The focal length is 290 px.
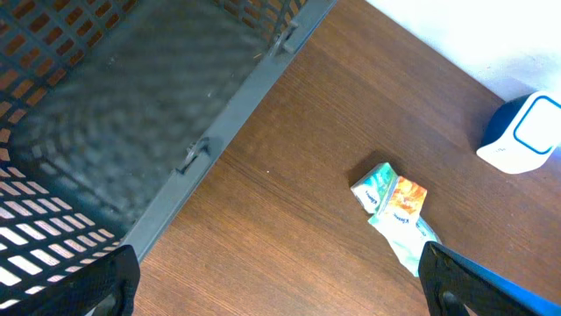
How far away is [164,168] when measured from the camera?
411mm

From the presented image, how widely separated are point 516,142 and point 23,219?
2.312 ft

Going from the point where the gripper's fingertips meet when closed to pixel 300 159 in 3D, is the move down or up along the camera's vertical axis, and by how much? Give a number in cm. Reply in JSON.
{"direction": "up", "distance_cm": 3.2}

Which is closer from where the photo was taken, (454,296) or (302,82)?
(454,296)

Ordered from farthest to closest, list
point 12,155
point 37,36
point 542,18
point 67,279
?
point 542,18, point 12,155, point 37,36, point 67,279

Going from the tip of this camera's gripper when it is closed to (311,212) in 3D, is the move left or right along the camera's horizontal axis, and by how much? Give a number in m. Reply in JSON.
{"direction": "right", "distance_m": 0.050}

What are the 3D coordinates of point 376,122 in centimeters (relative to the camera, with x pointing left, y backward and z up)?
(-17.1, -51.5, 6.5)

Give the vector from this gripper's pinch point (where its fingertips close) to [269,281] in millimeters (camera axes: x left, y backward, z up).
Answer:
(18, -340, -154)

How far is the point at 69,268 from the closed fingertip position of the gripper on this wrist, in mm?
262

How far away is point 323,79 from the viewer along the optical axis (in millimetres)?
511

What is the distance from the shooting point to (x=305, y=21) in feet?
0.66

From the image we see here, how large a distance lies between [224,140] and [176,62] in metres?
0.32

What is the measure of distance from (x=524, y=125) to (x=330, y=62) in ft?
1.14

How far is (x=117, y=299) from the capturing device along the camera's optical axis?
0.09 meters

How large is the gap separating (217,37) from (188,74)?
78 millimetres

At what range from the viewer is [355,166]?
49.3 centimetres

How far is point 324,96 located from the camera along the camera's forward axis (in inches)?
19.89

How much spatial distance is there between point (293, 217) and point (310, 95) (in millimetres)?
212

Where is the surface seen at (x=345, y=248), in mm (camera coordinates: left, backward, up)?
(-105, -464, -148)

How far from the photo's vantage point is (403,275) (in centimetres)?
47.3

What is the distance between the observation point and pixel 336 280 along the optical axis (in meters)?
0.45

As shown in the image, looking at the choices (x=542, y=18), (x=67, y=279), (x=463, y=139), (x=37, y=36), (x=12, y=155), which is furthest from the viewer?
(x=463, y=139)

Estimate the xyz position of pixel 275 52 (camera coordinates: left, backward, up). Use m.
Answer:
(0.004, -0.198, 0.074)

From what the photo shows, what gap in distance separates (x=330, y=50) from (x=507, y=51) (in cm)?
30.6

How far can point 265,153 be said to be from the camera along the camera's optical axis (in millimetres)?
468

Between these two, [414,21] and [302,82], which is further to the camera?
[414,21]

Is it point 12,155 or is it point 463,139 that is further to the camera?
point 463,139
